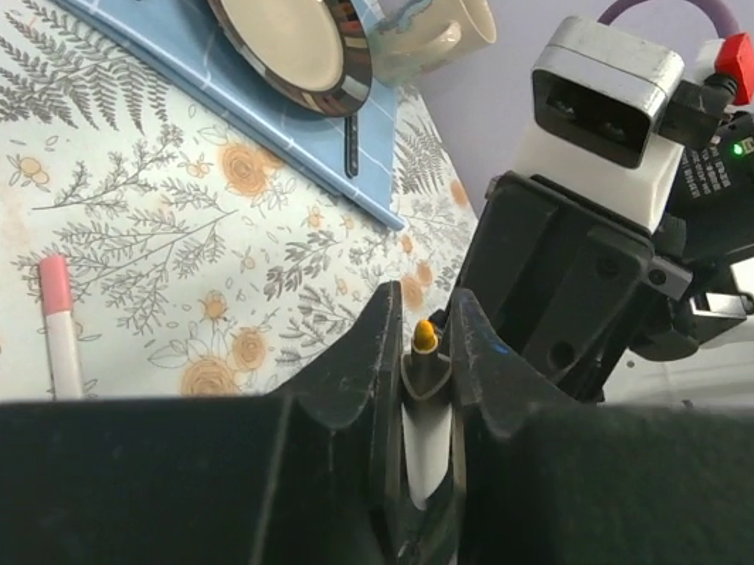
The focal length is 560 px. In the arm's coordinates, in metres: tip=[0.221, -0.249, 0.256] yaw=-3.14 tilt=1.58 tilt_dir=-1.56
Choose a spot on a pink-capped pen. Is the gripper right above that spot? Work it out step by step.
Pink-capped pen: at (54, 324)
Spot straight below the gripper: (6, 457)
Offset right in the picture ~ -0.011 m (measured parallel to the ground, though from here the point appears right of the landing spot)
Offset up in the picture ~ 0.061 m
Picture right, in the arm's axes = (cos(yaw), sin(yaw)) = (cos(-3.14), sin(-3.14)) = (-1.000, -0.002)
Picture up, in the arm's axes = (-sin(yaw), cos(yaw)) = (0.002, -1.000)
Move = offset right * picture right + offset up * picture up = -0.011 * (-1.000, -0.002) + 0.061 * (0.002, -1.000) = (0.011, -0.061) m
New position = tip + move = (0.221, -0.249) + (0.011, -0.061) = (0.232, -0.310) m
Length of the move = sqrt(0.011**2 + (-0.061)**2) = 0.062 m
Lined up (within 0.02 m)? 0.062 >= 0.02, so no
